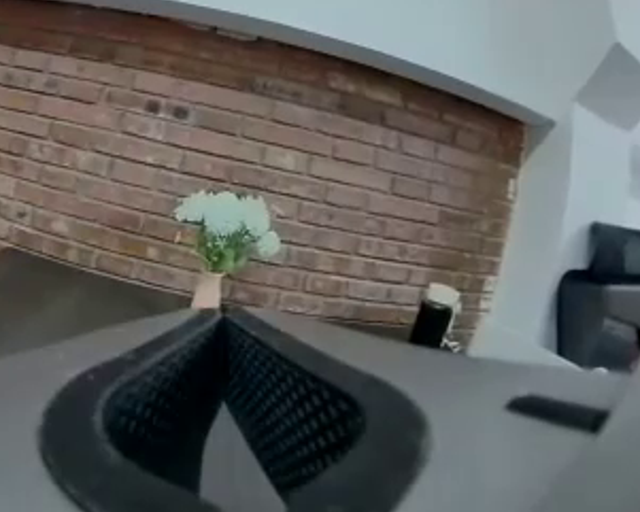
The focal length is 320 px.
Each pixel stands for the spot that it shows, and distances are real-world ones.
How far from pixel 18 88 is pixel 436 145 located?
116.2cm

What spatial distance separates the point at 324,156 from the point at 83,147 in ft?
1.991

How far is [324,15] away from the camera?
577 mm

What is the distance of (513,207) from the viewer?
1.046 meters

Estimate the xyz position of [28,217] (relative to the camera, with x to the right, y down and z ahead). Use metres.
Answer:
(-0.708, -0.042, 0.593)

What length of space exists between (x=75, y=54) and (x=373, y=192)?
2.823 ft

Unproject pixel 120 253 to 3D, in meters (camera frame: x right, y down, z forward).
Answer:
(-0.473, 0.021, 0.694)

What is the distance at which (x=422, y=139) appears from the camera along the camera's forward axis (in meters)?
0.874

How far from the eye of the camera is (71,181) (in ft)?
1.990

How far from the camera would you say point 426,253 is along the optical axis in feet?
3.162

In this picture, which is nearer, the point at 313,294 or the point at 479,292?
the point at 313,294

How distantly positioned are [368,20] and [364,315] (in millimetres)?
752

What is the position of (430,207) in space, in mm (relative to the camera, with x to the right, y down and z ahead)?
(313, -125, 932)

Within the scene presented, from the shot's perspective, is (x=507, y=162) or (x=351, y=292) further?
(x=507, y=162)

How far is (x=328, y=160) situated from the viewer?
0.801 m

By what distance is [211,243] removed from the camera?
546mm

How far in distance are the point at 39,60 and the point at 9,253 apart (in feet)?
1.675

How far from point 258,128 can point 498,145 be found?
29.85 inches

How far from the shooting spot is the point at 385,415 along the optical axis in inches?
2.55

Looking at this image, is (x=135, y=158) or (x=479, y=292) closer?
(x=135, y=158)

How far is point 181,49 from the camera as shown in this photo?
60.5cm
